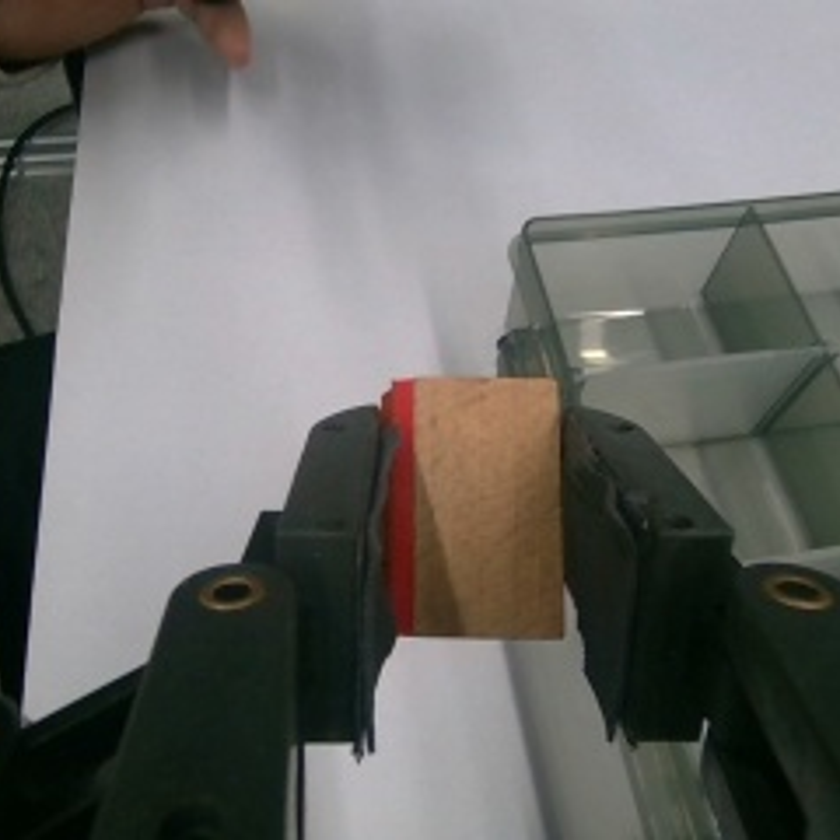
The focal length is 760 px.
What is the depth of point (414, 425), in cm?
9.1
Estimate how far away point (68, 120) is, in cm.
116.7
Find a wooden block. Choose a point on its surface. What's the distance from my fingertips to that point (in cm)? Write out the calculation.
Where the fingertips would meet: at (468, 464), depth ≈ 11.2 cm
Wooden block: at (474, 530), depth ≈ 9.2 cm
Forward = object depth - fingertip depth = 9.2 - 11.2 = -2.0 cm
Right of the fingertips ≈ -0.1 cm
Down from the fingertips ≈ 0.7 cm
Total distance = sqrt(forward^2 + right^2 + down^2) = sqrt((-2.0)^2 + (-0.1)^2 + 0.7^2) = 2.1 cm
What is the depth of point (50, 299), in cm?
99.9
